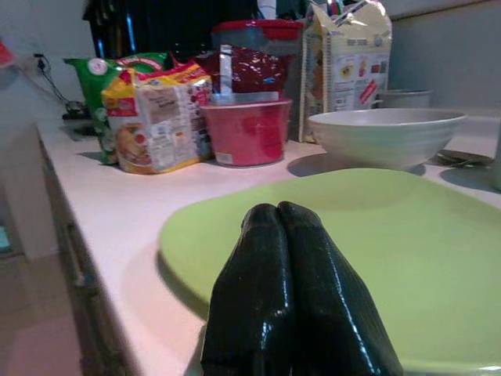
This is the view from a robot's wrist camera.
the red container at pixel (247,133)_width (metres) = 0.112
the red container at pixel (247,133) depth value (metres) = 0.430
